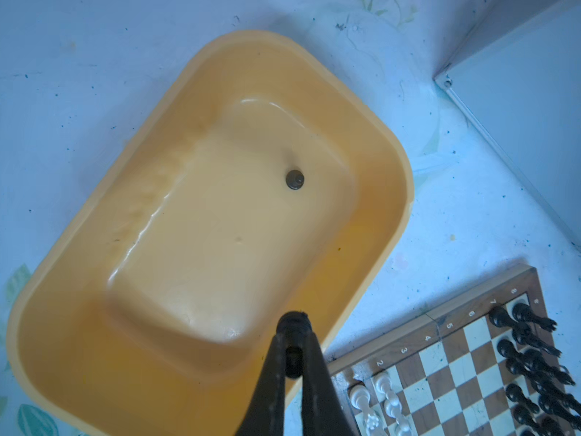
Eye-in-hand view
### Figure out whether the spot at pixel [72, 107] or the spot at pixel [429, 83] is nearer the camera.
Should be the spot at pixel [72, 107].

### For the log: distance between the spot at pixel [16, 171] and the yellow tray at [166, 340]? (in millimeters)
Around 166 mm, point to point.

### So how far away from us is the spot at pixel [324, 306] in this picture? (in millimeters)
The depth is 186 mm.

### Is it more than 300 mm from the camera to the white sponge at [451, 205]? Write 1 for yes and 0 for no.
I can't answer that: there isn't a white sponge in the photo.

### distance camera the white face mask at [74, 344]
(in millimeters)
I can't find the white face mask in this picture.

